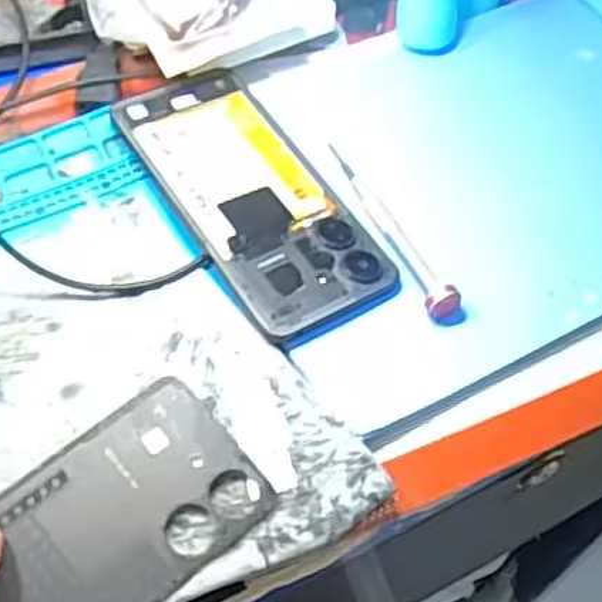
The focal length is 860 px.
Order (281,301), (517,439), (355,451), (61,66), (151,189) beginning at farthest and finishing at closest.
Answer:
(517,439) > (61,66) > (151,189) > (281,301) > (355,451)

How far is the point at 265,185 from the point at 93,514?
0.187m

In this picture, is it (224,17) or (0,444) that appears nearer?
(0,444)

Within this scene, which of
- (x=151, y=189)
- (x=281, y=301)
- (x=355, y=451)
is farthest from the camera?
(x=151, y=189)

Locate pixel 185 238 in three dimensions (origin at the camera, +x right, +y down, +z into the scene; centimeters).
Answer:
(-5.8, -3.1, 43.2)

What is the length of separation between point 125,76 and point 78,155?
7.2 cm

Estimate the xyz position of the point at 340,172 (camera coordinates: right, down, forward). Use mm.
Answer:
(21, -68, 464)

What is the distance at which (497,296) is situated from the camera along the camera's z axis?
0.435 meters

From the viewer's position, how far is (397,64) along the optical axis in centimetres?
53.3

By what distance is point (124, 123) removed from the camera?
1.490ft

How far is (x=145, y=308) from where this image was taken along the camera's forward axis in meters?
0.411

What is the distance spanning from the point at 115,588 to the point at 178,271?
155 millimetres

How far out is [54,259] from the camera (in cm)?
41.7

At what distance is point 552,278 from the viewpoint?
442 millimetres

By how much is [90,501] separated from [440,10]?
1.104 feet

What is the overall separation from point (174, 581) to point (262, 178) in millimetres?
206

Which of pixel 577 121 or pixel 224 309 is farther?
pixel 577 121

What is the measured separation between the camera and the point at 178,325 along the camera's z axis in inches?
15.99

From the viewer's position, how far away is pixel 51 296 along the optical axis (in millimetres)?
412

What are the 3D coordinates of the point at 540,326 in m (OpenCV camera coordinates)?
(0.114, 0.012, 0.414)

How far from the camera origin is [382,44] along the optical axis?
536 millimetres

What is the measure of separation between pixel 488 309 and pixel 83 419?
0.659 feet
